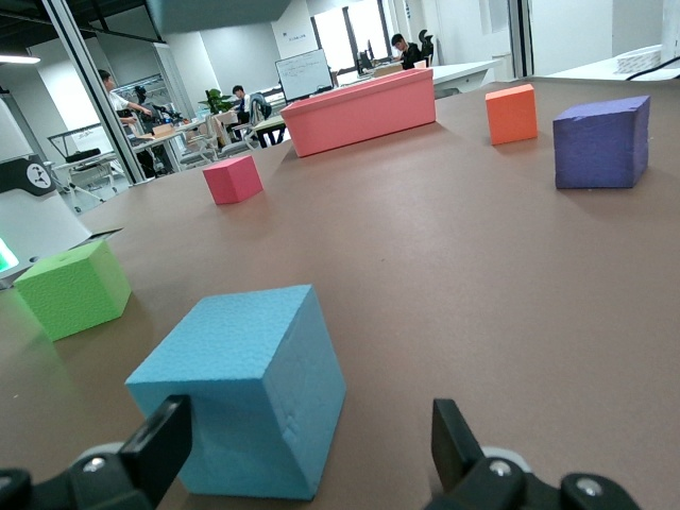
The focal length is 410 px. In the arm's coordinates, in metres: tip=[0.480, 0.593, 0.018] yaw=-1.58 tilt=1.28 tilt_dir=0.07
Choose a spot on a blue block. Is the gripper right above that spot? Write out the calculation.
Blue block: pixel (600, 137)
Spot straight below the gripper: (315, 406)
Error right in the picture ≈ 0.233 m
Error up in the picture ≈ 0.210 m
Picture right, in the arm's axes = (cos(yaw), sin(yaw)) = (cos(-1.58), sin(-1.58)) = (-0.009, -1.000)
Picture up, in the arm's axes = (-sin(yaw), cos(yaw)) = (1.000, -0.009)
Move = error right × picture right + error up × picture up = 0.233 × (-0.009, -1.000) + 0.210 × (1.000, -0.009) = (0.208, -0.235) m
Goal = tip + move = (0.480, 0.593) + (0.208, -0.235) = (0.688, 0.358) m
Length of the move = √(0.208² + (-0.235)²) = 0.314 m
Lined up (within 0.02 m)? 0.314 ≥ 0.02, so no
